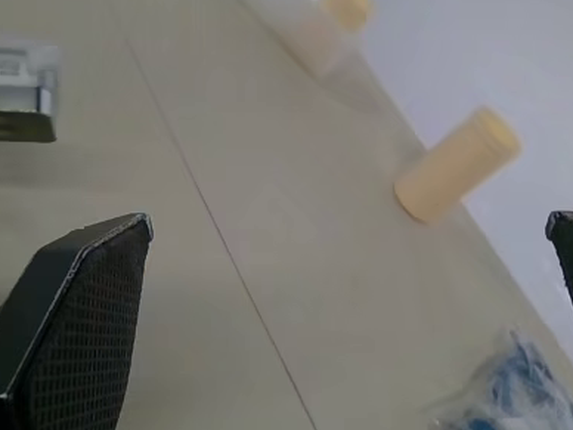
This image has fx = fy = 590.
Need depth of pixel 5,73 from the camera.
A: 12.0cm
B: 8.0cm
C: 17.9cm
C
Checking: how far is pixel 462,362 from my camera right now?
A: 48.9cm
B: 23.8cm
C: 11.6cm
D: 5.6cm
A
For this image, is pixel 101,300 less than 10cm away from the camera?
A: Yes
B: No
A
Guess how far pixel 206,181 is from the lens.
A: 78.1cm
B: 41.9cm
B
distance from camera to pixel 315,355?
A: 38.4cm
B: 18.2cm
A
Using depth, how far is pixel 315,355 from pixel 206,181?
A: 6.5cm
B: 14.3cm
B
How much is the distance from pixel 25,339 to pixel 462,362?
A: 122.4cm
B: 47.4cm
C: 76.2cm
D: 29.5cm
B
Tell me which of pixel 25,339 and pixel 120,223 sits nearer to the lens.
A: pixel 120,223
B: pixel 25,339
B
